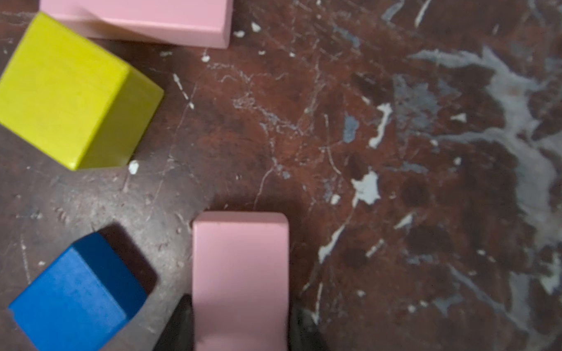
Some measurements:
Can you estimate how far the blue cube near column 73, row 302 is from the pink bar near column 239, row 255? Use inches. 2.1
Distance between the spot at pixel column 425, row 291 and the spot at pixel column 548, row 220 please
Use inches. 1.8
The spot at pixel column 483, row 0 to the spot at pixel column 30, row 90, how far? Use inches. 5.7
